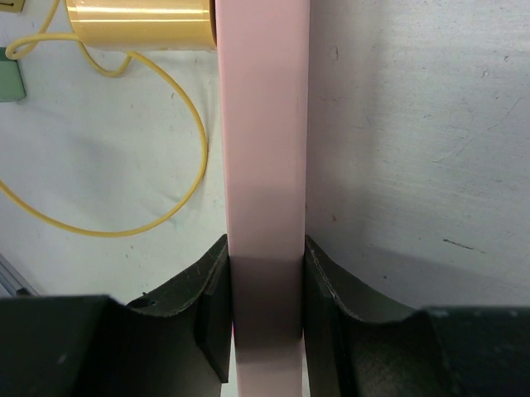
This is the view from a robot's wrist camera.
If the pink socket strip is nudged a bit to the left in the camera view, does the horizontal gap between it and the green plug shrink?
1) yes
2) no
1

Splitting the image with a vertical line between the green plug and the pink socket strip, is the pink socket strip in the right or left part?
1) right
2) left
1

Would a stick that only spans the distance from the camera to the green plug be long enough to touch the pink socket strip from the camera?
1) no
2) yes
2

